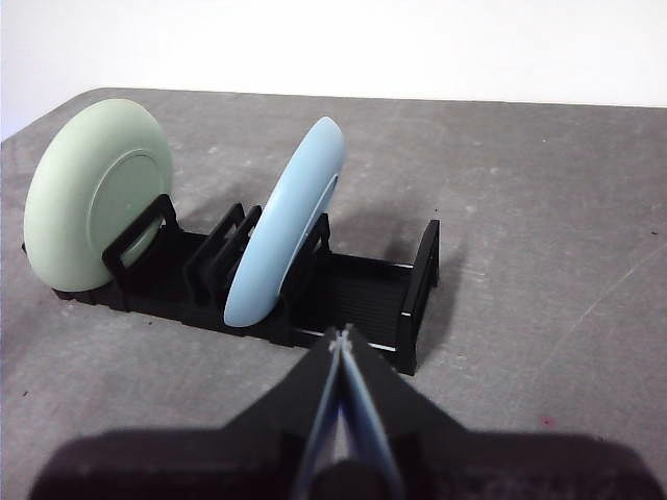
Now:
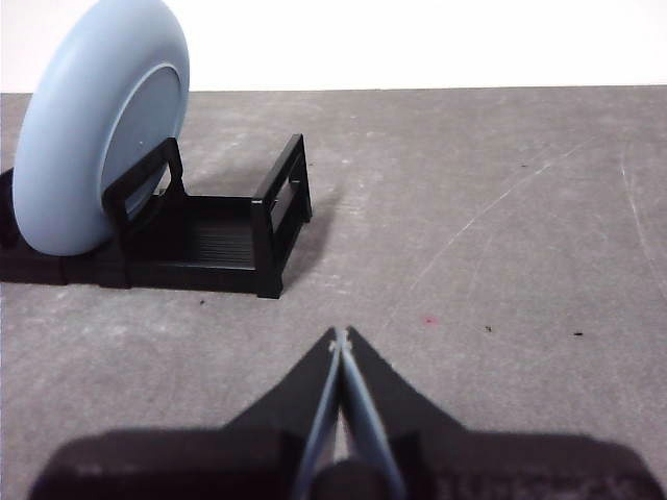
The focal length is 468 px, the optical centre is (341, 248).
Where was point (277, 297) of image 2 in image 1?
[412, 374]
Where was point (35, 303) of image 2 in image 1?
[223, 353]
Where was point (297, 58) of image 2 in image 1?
[422, 69]
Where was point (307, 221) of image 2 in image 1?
[435, 286]
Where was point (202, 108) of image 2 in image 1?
hidden
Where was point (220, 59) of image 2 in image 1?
[346, 67]
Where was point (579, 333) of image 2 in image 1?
out of view
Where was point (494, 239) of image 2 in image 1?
[615, 331]
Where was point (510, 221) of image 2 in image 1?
[633, 309]
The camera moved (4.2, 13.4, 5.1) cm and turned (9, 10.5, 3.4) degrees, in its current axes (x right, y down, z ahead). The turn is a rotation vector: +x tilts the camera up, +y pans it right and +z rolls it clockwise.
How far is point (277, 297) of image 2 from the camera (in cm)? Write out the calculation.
Match in image 1: (412, 374)
Lens distortion: small
Corrected for the turn = (412, 374) rotated by (-9, -10.5, -3.4) degrees = (337, 453)
Disparity in y = 453 − 297 = 156 px
Pixels from centre = 453 − 248 = 205 px
Depth = (focal length × move down − pixels from centre × move ahead) / disparity = (468 × 13.4 − 205 × 5.1) / 156 = (6271.2 − 1045.5) / 156 = 5225.7 / 156 = 33.5 cm
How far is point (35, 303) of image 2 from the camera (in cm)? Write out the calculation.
Match in image 1: (223, 353)
Lens distortion: small
Corrected for the turn = (223, 353) rotated by (-9, -10.5, -3.4) degrees = (127, 455)
Disparity in y = 455 − 303 = 152 px
Pixels from centre = 455 − 248 = 207 px
Depth = (focal length × move down − pixels from centre × move ahead) / disparity = (468 × 13.4 − 207 × 5.1) / 152 = (6271.2 − 1055.7) / 152 = 5215.5 / 152 = 34.3 cm
